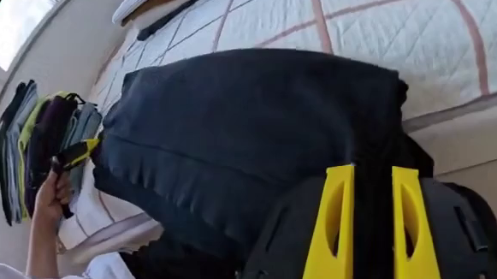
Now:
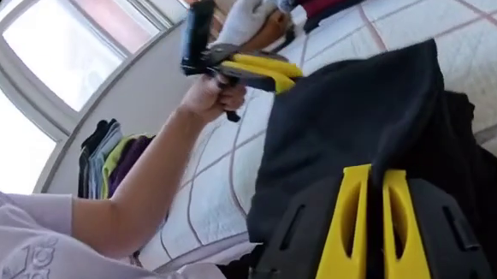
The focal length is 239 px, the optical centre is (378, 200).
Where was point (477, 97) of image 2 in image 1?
[414, 82]
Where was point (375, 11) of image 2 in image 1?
out of view
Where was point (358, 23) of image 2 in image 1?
out of view
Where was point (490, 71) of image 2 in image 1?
[435, 54]
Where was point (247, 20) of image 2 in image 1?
out of view
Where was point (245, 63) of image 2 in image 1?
moved
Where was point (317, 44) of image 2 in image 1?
out of view
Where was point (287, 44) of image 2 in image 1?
out of view
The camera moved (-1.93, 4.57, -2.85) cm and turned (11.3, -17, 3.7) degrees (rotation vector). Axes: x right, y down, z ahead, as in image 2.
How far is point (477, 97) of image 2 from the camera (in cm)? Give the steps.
In image 1: (414, 82)
Lens distortion: too large to triangulate
Depth ≈ 29.2 cm
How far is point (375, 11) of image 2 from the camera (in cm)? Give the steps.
In image 1: out of view, so can't triangulate
Depth ≈ 46.7 cm
